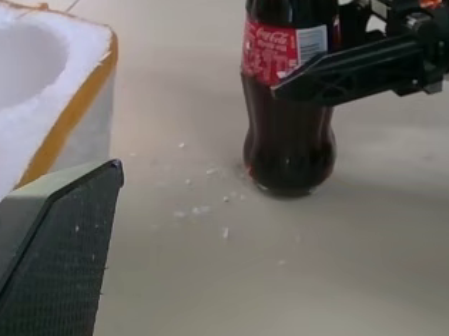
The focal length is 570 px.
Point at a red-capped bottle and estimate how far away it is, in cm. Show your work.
Position in the image: (290, 26)
Edges: (245, 26), (338, 30)
Span in pixels = √((338 − 245)² + (30 − 26)²) = 93 px
Actual span ≈ 4.8 cm
Distance from the camera = focal length × actual span / span in pixels = 570 × 4.8 / 93 = 29.4 cm
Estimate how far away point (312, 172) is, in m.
0.329
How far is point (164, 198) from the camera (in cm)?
33.2
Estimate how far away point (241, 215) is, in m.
0.329
